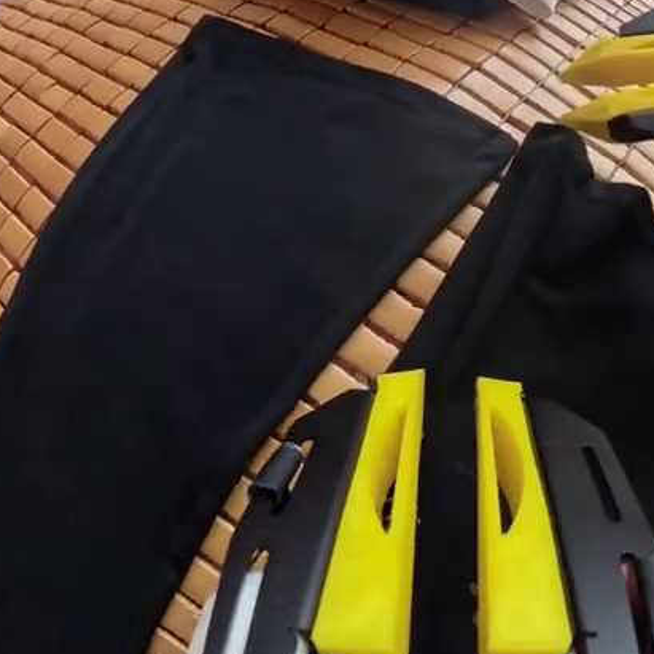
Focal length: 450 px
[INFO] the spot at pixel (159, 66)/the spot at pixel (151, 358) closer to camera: the spot at pixel (151, 358)
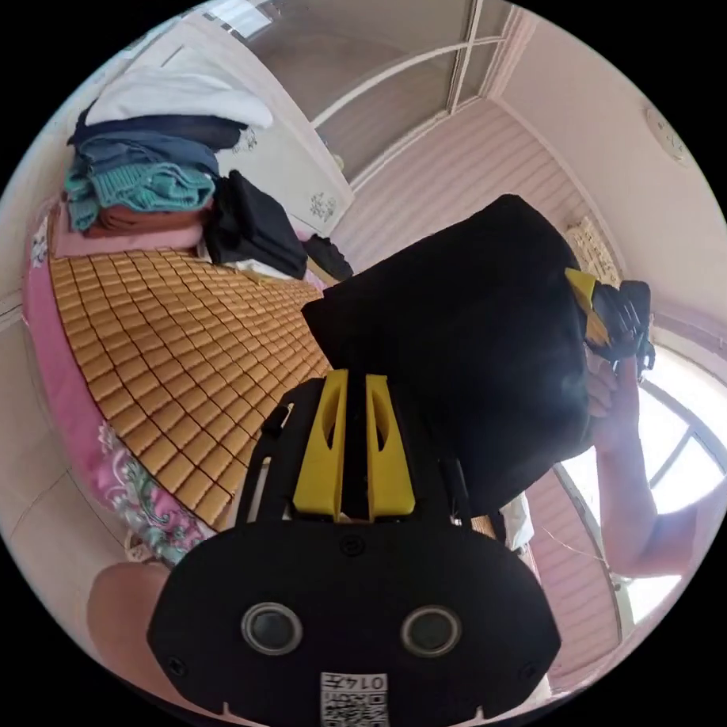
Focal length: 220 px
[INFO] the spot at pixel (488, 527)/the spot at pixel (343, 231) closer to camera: the spot at pixel (488, 527)
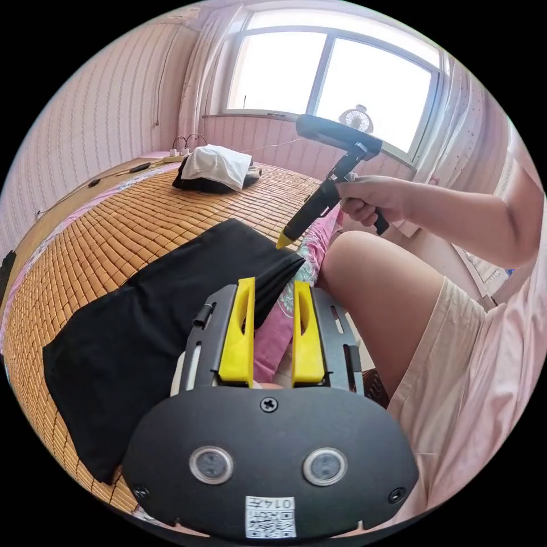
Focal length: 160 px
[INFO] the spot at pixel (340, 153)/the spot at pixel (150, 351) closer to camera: the spot at pixel (150, 351)
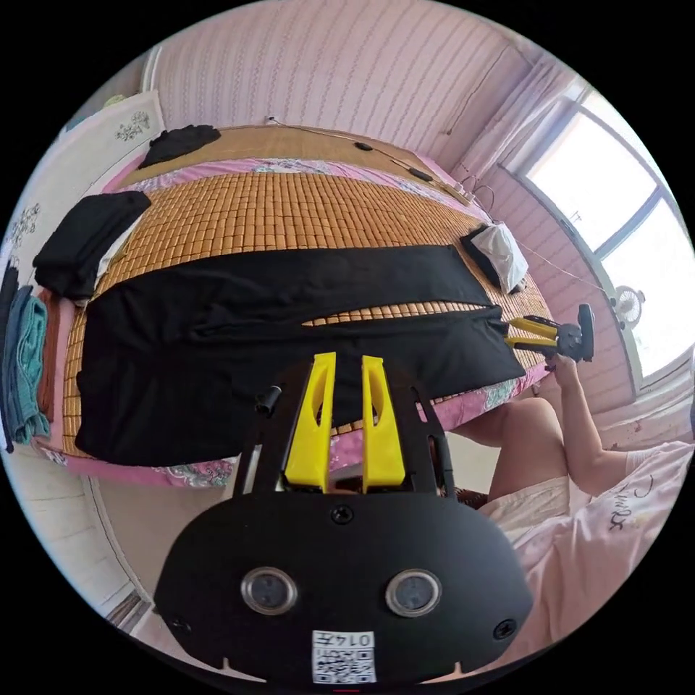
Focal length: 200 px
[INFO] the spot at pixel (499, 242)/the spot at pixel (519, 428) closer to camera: the spot at pixel (519, 428)
